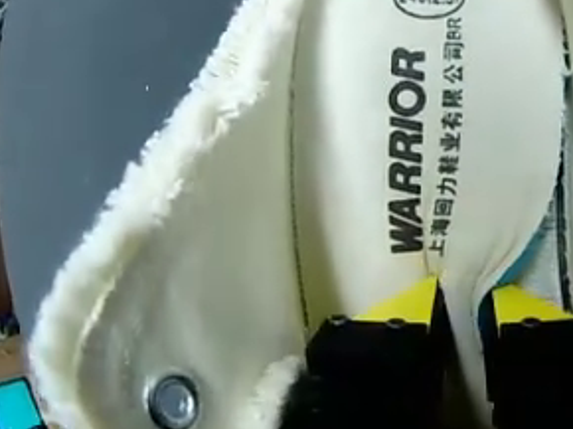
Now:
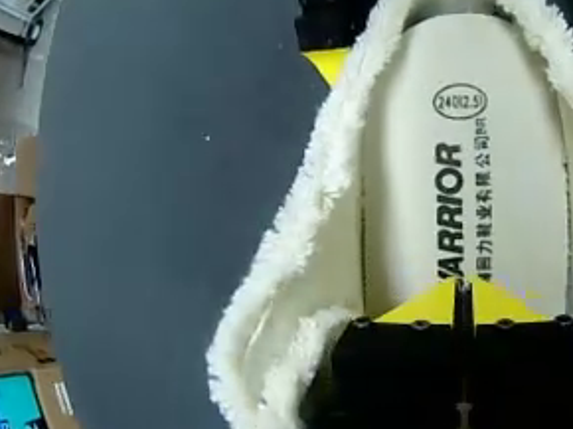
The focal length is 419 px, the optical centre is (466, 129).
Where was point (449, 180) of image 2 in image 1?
[407, 98]
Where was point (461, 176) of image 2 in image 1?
[423, 93]
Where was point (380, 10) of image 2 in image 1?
out of view
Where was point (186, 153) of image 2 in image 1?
[120, 105]
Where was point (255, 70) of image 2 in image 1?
out of view
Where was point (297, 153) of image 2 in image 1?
hidden
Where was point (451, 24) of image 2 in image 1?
out of view
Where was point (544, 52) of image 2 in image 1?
out of view
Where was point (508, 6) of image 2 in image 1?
out of view
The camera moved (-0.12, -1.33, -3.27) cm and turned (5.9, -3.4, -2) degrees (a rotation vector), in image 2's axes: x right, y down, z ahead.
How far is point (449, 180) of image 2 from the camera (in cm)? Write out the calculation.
In image 1: (407, 98)
Lens distortion: small
Corrected for the turn = (407, 98) rotated by (-5.9, 3.4, 2) degrees = (433, 140)
Disparity in y = 140 - 180 = -40 px
Pixels from centre = 140 - 129 = 11 px
Depth = (focal length * move down - pixels from centre * move ahead) / disparity = (419 * (-1.33) - 11 * (-3.27)) / (-40) = (-557.27 - (-35.97)) / (-40) = -521.3 / (-40) = 13.0 cm
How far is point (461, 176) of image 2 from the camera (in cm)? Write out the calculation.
In image 1: (423, 93)
Lens distortion: small
Corrected for the turn = (423, 93) rotated by (-5.9, 3.4, 2) degrees = (449, 135)
Disparity in y = 135 - 176 = -41 px
Pixels from centre = 135 - 129 = 6 px
Depth = (focal length * move down - pixels from centre * move ahead) / disparity = (419 * (-1.33) - 6 * (-3.27)) / (-41) = (-557.27 - (-19.62)) / (-41) = -537.65 / (-41) = 13.1 cm
